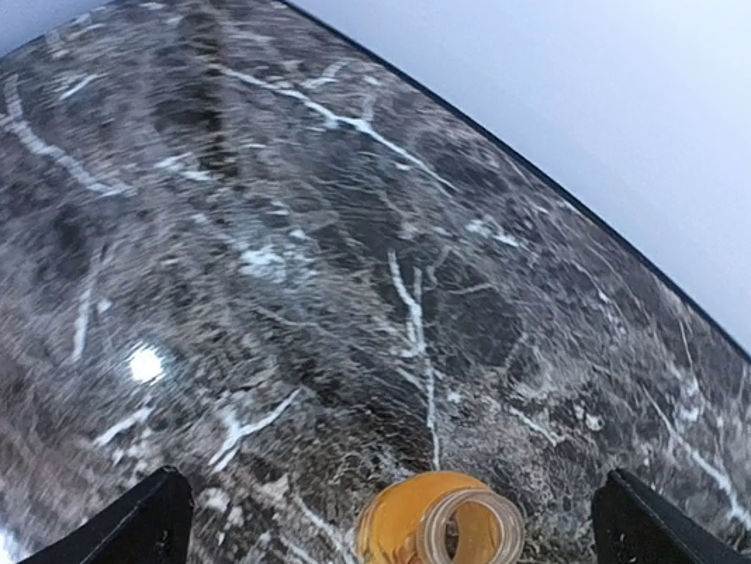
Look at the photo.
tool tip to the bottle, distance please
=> 9 cm
